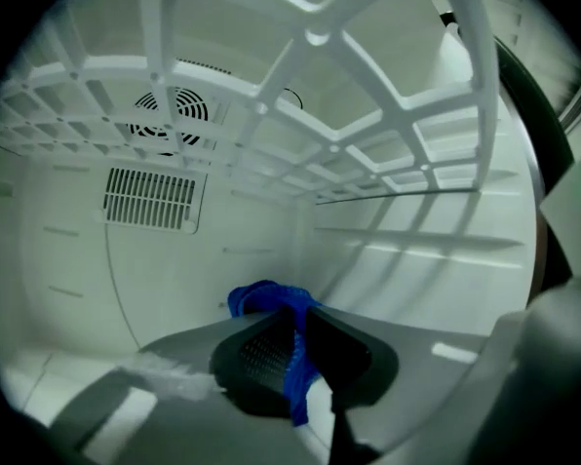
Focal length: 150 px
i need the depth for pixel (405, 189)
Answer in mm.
The depth is 87 mm.
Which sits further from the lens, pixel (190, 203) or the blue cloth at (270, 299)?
Pixel (190, 203) is further away.
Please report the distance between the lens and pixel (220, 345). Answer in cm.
Approximately 4.6 cm.
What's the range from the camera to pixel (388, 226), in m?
About 0.098 m.
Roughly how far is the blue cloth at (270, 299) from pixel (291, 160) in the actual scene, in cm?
The distance is about 9.5 cm.
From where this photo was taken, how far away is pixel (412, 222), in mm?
Estimated at 83 mm.
